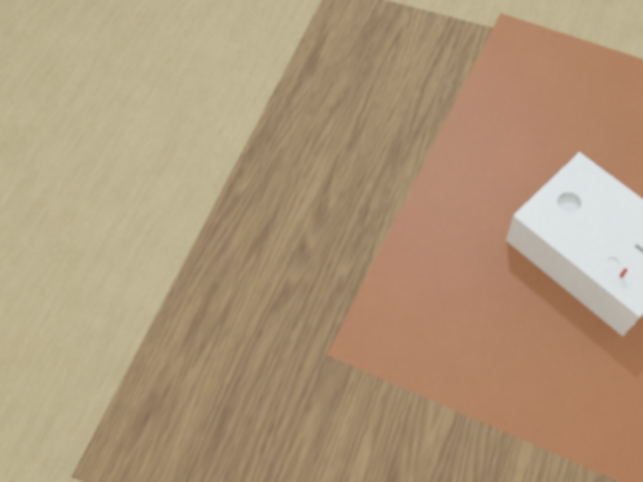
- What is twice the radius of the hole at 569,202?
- approximately 31 millimetres
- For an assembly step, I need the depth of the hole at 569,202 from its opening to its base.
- approximately 13 millimetres
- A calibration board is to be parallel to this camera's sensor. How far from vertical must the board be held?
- approximately 62°
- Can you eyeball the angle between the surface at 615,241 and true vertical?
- approximately 90°
